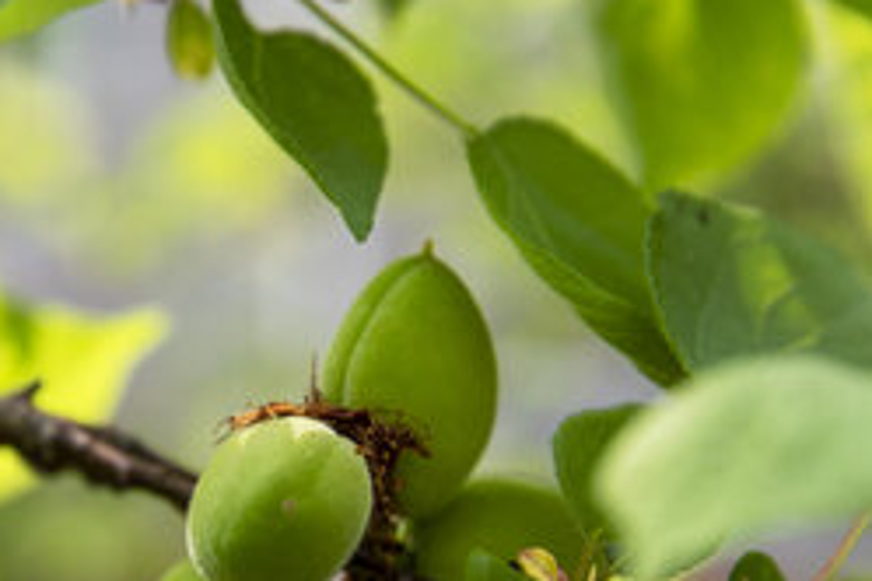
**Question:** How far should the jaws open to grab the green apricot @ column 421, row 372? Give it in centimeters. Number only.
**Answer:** 1.8

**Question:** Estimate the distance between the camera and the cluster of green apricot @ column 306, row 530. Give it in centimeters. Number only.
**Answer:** 23.0

